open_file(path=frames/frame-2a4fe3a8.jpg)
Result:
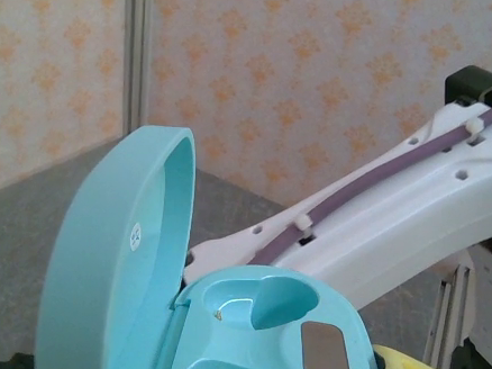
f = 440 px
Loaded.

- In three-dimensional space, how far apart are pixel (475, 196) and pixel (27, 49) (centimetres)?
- Roughly 71.9 cm
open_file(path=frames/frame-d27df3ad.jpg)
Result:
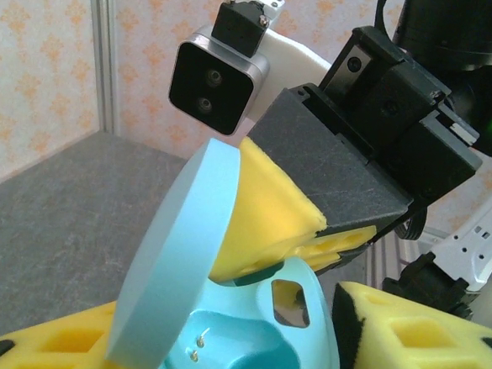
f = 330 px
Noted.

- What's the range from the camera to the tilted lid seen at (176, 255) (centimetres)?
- Roughly 5.5 cm
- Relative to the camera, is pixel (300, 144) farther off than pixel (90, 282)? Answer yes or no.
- No
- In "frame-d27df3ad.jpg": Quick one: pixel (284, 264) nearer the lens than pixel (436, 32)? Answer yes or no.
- Yes
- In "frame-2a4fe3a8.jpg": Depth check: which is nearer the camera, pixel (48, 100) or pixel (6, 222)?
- Pixel (6, 222)
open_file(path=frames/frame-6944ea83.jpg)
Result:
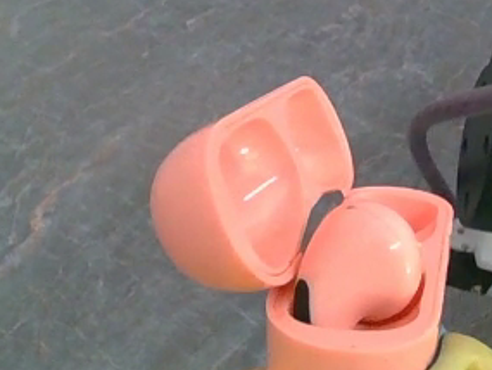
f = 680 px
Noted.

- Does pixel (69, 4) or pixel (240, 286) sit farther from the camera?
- Pixel (69, 4)
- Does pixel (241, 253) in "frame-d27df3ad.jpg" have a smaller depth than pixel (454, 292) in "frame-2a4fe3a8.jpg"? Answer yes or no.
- Yes
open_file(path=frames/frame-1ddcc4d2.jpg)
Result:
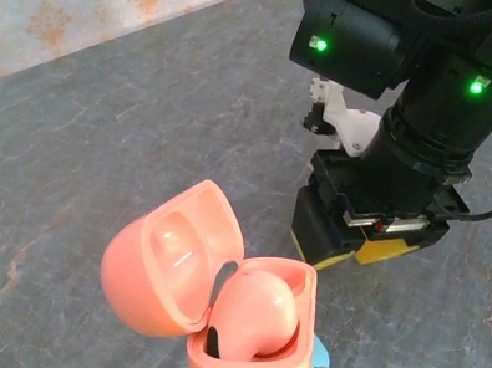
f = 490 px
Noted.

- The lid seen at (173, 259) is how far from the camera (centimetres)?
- Roughly 8.7 cm
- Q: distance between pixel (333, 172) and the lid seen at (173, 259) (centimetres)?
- Roughly 25.6 cm
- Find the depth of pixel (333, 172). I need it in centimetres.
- Roughly 33.2 cm
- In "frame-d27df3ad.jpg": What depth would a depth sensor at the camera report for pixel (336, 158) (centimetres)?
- Roughly 10.3 cm
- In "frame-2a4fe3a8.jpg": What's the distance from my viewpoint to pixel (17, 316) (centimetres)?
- Roughly 52.5 cm
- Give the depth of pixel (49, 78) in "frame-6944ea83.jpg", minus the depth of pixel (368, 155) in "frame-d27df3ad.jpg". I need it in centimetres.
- 40.3 cm
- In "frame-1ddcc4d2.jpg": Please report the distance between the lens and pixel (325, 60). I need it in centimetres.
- Roughly 27.7 cm
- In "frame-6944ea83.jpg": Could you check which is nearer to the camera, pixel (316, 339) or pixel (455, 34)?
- Pixel (316, 339)
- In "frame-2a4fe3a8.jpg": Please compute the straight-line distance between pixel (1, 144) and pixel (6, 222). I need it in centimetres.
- Roughly 14.1 cm
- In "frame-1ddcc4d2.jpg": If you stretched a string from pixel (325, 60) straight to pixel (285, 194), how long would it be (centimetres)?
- Roughly 21.5 cm
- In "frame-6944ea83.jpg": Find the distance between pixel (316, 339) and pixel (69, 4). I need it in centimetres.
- Roughly 55.8 cm
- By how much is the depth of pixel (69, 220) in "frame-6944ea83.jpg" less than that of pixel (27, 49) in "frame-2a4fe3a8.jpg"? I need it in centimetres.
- 28.3 cm
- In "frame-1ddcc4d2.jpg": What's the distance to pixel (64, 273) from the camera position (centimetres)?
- Roughly 39.4 cm
